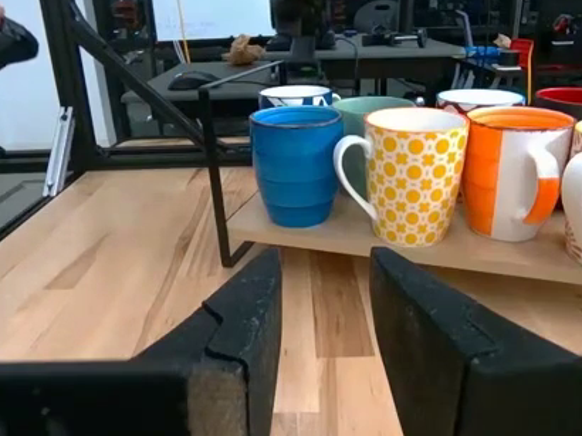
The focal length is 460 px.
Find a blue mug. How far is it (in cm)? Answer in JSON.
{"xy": [295, 131], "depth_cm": 39.0}
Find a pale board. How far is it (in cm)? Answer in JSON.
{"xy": [531, 259], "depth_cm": 37.4}
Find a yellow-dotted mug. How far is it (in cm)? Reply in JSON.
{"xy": [415, 142], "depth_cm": 35.2}
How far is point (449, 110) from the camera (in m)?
0.451
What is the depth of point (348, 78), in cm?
101.2
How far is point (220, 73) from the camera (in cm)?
130.7
